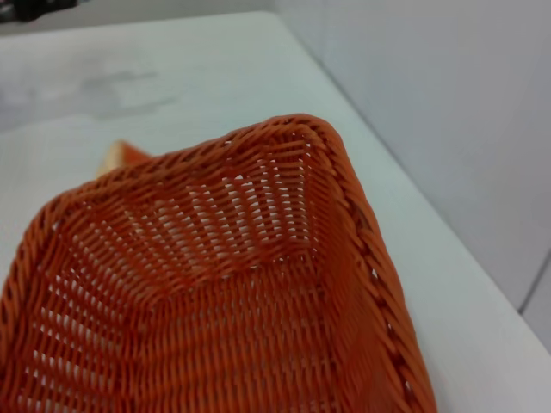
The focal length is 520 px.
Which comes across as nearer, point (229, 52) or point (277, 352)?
point (277, 352)

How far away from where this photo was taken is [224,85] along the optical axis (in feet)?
2.071

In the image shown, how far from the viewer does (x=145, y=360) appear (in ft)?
1.202

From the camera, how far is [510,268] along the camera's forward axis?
39.2cm

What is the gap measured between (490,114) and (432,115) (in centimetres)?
7.7

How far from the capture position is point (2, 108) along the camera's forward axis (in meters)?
0.582

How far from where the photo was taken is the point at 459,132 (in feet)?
1.373

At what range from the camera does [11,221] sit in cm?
45.5

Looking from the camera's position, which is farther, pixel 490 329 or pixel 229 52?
pixel 229 52

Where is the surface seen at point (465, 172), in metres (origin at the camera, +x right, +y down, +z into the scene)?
(0.148, -0.028, 0.421)

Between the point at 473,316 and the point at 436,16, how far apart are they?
0.233 meters

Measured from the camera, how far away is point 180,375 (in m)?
0.352

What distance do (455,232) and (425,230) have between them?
0.96 inches

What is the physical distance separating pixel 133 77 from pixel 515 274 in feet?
1.580

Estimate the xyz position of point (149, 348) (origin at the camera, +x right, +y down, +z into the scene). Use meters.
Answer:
(-0.094, 0.100, 0.374)

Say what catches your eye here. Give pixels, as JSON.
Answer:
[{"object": "pastry", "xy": [121, 155]}, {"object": "basket", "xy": [284, 131]}]

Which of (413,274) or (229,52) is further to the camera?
(229,52)

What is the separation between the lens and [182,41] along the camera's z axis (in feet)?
2.347
